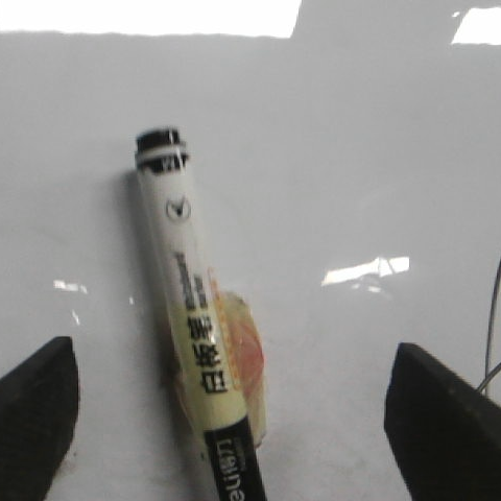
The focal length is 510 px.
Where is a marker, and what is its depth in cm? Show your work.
Position in the image: (210, 375)
Endpoints: (170, 323), (223, 312)
Span in pixels = √((223 - 170)² + (323 - 312)²) = 54 px
True span ≈ 1.5 cm
Distance from the camera = focal length × true span / span in pixels = 510 × 1.5 / 54 = 14.2 cm
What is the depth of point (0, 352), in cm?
14.4
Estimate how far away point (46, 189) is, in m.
0.15
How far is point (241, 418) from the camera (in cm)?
14.2
